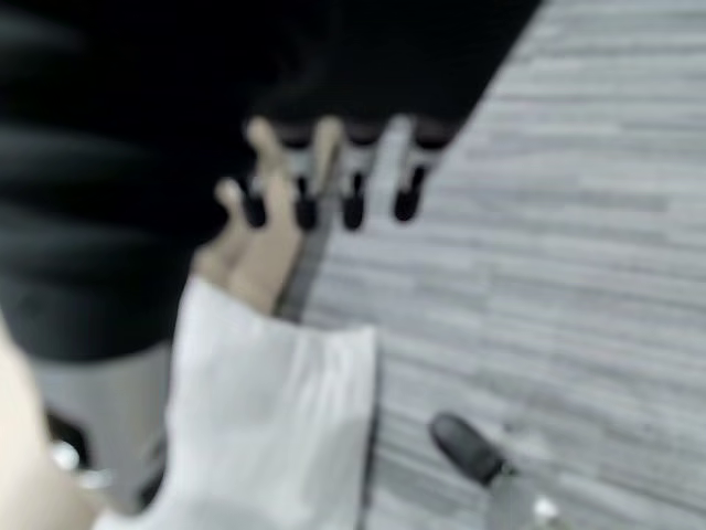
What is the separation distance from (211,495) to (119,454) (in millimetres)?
357

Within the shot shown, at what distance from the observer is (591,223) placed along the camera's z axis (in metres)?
0.66

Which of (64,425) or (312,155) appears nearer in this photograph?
(64,425)

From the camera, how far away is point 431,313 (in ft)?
2.25

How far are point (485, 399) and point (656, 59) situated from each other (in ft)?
2.65

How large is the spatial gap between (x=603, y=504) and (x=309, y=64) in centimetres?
67.3

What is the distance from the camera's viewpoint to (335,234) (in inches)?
32.92

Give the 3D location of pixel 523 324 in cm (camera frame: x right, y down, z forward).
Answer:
(33.5, 7.5, 62.6)

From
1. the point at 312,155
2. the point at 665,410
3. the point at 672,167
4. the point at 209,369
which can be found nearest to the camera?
the point at 312,155

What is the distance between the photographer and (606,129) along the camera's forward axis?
714mm

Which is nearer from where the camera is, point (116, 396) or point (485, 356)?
point (116, 396)

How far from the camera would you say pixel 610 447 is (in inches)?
20.21

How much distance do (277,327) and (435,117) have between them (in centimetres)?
43.3

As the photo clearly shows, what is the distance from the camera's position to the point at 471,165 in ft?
2.60

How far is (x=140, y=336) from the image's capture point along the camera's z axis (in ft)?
0.21

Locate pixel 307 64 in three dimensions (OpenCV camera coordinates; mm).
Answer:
(-5, -41, 66)

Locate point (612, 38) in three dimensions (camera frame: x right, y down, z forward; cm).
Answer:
(62.9, -55.4, 78.3)

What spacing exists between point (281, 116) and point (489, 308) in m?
0.65

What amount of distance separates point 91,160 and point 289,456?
1.484 ft

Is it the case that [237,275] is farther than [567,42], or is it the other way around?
[567,42]

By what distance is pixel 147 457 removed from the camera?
7.7cm

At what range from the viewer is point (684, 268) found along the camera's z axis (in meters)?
0.57

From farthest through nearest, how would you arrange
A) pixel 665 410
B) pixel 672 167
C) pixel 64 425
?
1. pixel 672 167
2. pixel 665 410
3. pixel 64 425
